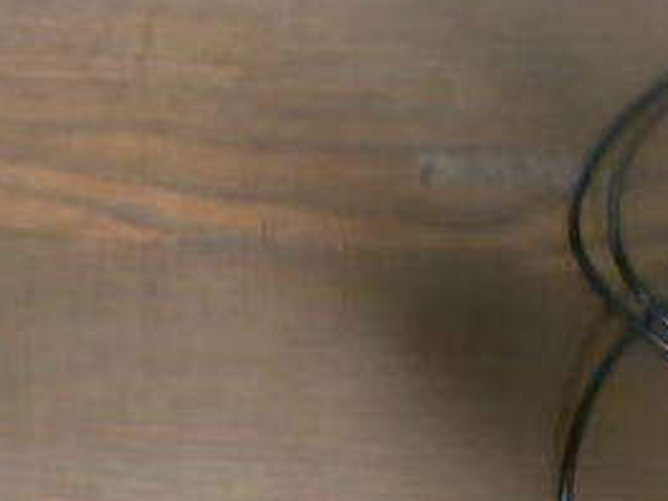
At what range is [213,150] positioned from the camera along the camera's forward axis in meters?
0.36

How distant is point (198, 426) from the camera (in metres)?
0.32

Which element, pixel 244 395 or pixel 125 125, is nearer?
pixel 244 395

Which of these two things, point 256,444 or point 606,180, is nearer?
point 256,444

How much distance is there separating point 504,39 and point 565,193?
8.0 cm

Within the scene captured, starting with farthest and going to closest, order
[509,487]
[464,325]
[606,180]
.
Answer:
[606,180]
[464,325]
[509,487]

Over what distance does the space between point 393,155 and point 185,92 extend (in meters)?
0.10

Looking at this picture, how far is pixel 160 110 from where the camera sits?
0.37 m

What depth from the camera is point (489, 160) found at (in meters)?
0.36

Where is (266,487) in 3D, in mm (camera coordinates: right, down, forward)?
(-26, 90, 309)

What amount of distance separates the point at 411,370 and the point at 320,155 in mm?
102

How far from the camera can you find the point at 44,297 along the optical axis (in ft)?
1.09

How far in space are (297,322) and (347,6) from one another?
0.513 ft

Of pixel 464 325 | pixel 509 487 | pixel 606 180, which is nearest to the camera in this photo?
pixel 509 487

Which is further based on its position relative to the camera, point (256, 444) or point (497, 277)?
point (497, 277)

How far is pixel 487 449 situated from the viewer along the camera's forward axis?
31.8 centimetres

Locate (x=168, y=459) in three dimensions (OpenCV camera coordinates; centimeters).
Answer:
(-6.5, 8.1, 31.1)

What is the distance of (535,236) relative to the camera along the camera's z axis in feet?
1.15

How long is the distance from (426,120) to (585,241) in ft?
0.28

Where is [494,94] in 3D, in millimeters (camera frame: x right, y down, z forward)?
(70, -68, 377)

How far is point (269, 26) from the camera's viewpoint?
1.272 feet

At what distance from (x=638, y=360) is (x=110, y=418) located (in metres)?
0.21

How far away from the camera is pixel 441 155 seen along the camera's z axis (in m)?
0.36
